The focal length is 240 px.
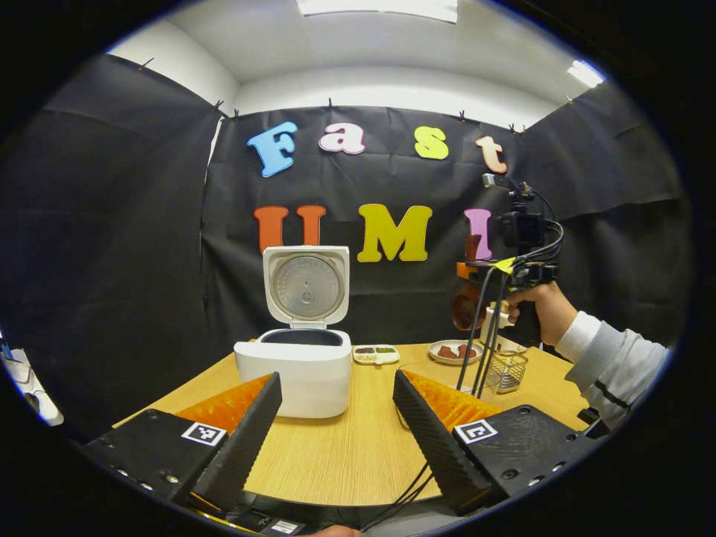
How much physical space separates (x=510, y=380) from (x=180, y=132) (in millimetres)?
1497

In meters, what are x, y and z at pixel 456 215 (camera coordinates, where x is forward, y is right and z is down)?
(1.018, 0.461, -0.282)

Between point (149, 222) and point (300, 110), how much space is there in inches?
36.12

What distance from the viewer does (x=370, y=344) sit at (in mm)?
1032

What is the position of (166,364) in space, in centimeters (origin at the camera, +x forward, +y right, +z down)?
(61.9, -72.7, 41.6)

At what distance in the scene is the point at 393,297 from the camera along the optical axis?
104.3cm

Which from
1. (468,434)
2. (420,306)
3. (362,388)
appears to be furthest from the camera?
(420,306)

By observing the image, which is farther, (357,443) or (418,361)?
(418,361)

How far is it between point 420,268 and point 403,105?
0.990 meters

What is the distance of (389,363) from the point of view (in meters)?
0.670

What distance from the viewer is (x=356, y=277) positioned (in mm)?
1016

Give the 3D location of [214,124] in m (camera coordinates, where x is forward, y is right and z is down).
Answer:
(0.815, -0.700, -0.832)

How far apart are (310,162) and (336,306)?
2.469 ft

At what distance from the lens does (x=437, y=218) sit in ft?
3.305

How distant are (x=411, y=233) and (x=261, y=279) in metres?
0.681

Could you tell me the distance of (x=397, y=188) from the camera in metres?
0.975

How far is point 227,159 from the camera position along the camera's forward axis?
2.935ft

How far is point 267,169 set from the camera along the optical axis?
93.4 cm

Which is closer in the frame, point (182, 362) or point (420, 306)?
point (182, 362)

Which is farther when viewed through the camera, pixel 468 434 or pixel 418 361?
pixel 418 361

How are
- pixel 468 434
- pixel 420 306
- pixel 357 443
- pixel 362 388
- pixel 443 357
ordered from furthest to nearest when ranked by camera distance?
pixel 420 306
pixel 443 357
pixel 362 388
pixel 357 443
pixel 468 434

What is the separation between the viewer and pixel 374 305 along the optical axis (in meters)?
1.031

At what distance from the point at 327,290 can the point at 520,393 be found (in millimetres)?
577
